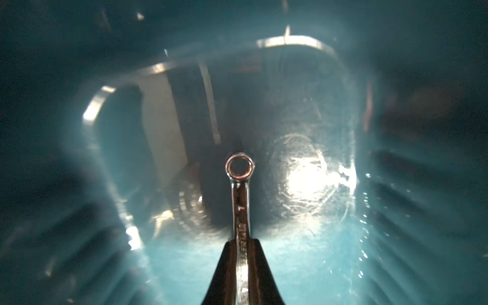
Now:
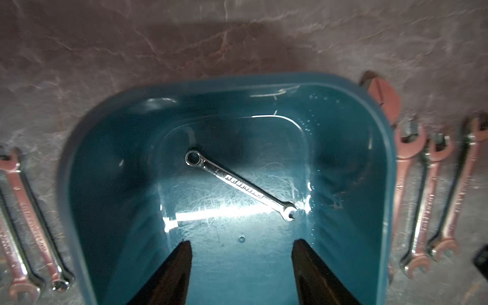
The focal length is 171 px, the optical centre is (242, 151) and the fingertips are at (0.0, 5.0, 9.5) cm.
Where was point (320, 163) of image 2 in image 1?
[385, 129]
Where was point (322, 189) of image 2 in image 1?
[384, 177]
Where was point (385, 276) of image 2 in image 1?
out of view
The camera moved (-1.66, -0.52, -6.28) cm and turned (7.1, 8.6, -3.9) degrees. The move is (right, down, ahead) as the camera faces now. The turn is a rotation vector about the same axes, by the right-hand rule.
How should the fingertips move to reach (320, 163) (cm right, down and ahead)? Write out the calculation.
Same point in image 1: (385, 129)
Lens distortion: small
Without the rotation = (385, 129) rotated by (-7.1, -8.6, 3.9) degrees = (346, 159)
Parallax in x = 346 - 320 = 26 px
Pixels from centre = 346 - 242 = 104 px
Depth = (focal length · move right - pixels from centre · move ahead) / parallax = (171 · (-1.66) - 104 · (-6.28)) / 26 = (-283.86 - (-653.12)) / 26 = 369.26 / 26 = 14.2 cm
Right of the camera = (x - centre x) · depth / focal length = (320 - 242) · 14.2 / 171 = 6.5 cm
Down from the camera = (y - centre y) · depth / focal length = (163 - 151) · 14.2 / 171 = 1.0 cm
Offset = (right, down, depth) - fingertips = (6.5, 1.0, 14.2) - (0.0, 5.0, 9.5) = (6.5, -4.0, 4.7) cm
Between the fingers? no
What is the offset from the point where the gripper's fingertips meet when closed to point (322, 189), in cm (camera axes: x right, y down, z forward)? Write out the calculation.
Same point in image 1: (384, 177)
Lens distortion: small
Without the rotation = (384, 177) rotated by (-7.1, -8.6, 3.9) degrees = (346, 204)
Parallax in x = 346 - 322 = 24 px
Pixels from centre = 346 - 242 = 104 px
Depth = (focal length · move right - pixels from centre · move ahead) / parallax = (171 · (-1.66) - 104 · (-6.28)) / 24 = (-283.86 - (-653.12)) / 24 = 369.26 / 24 = 15.4 cm
Right of the camera = (x - centre x) · depth / focal length = (322 - 242) · 15.4 / 171 = 7.2 cm
Down from the camera = (y - centre y) · depth / focal length = (189 - 151) · 15.4 / 171 = 3.4 cm
Offset = (right, down, depth) - fingertips = (7.2, 3.4, 15.4) - (0.0, 5.0, 9.5) = (7.2, -1.6, 5.9) cm
Between the fingers? no
